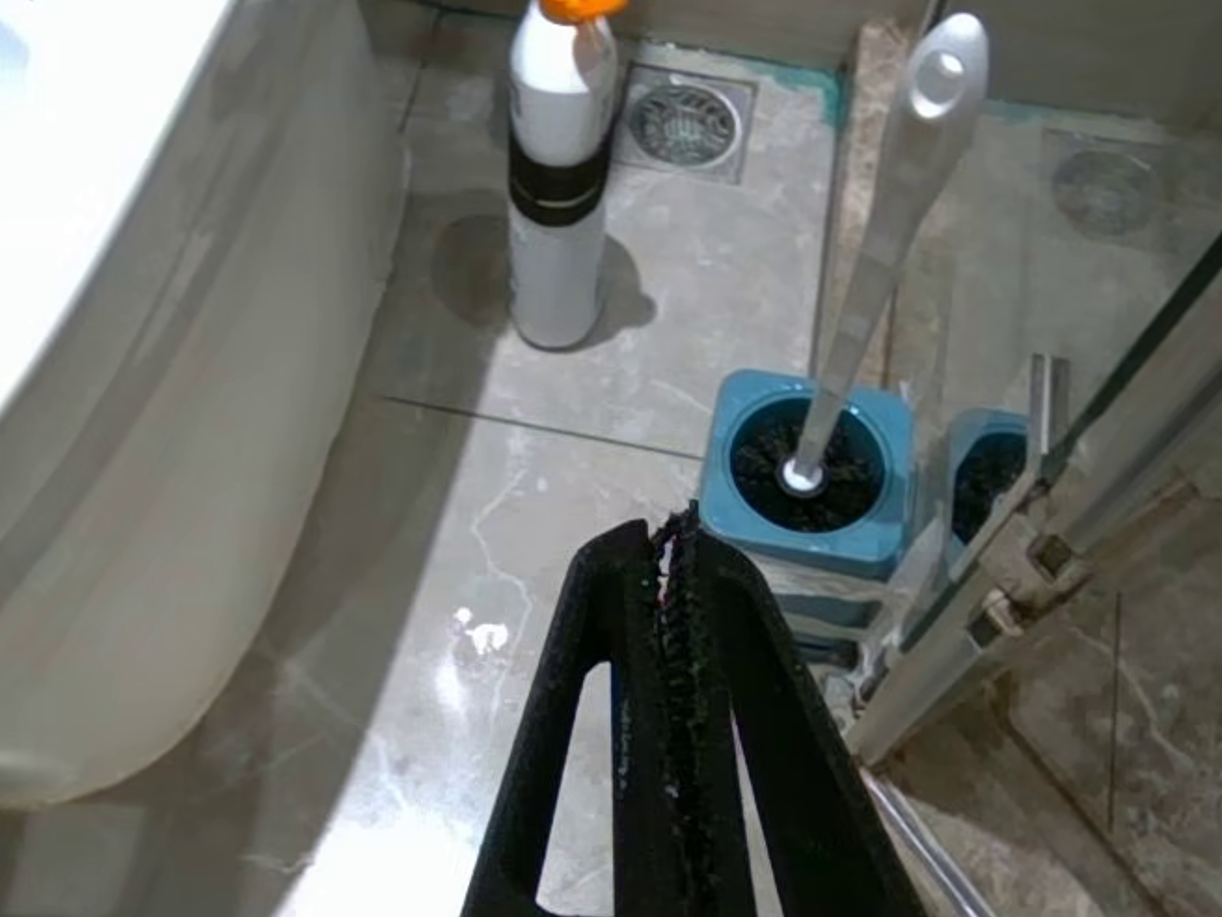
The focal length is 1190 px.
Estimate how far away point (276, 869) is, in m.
0.695
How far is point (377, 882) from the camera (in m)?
0.692
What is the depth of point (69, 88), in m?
0.394
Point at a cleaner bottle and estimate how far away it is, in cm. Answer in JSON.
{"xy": [563, 49], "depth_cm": 60.0}
